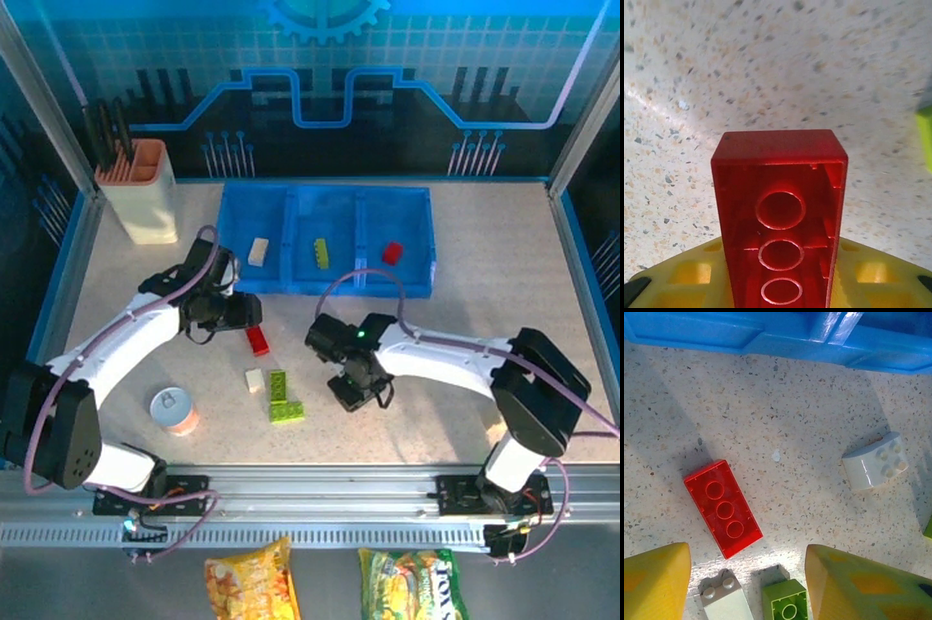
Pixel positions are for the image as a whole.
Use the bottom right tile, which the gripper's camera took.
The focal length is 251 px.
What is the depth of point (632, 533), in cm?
17.6
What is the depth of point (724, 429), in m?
0.191
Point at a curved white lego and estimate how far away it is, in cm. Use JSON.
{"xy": [876, 463], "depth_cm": 21.2}
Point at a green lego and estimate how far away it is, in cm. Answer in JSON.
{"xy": [786, 601], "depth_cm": 19.6}
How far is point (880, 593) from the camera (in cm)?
6.1
